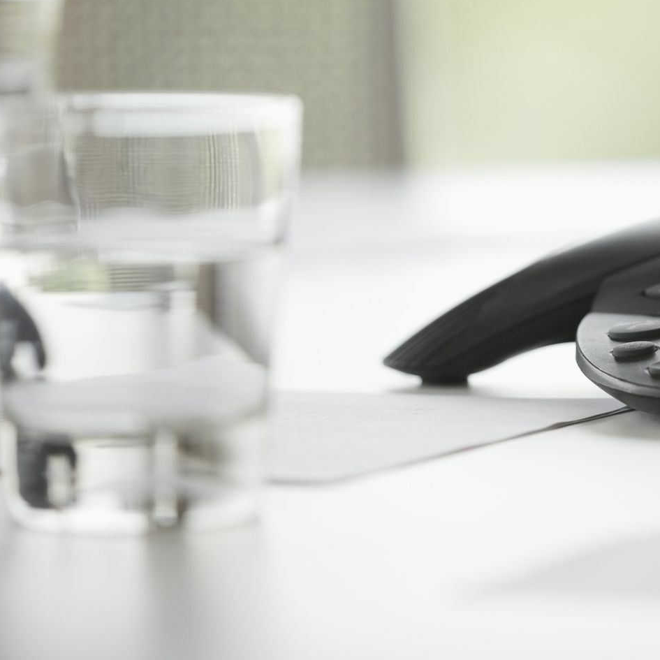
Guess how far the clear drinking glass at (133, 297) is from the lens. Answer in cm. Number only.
71.6

